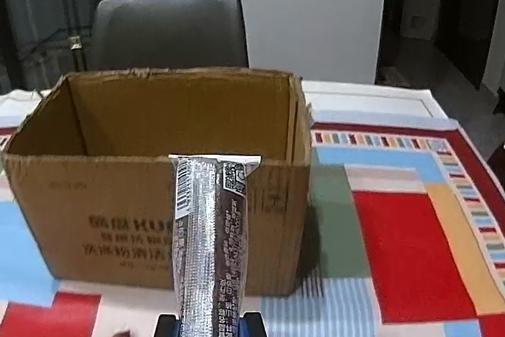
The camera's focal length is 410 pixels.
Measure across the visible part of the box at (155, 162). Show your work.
Physical size ≈ 20.5 cm
Edge pixels: (148, 286), (162, 70)
Apparent size = √((162 - 148)² + (286 - 70)²) = 216 px
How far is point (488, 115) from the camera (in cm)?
206.1
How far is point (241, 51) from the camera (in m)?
0.910
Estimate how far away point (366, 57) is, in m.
1.352
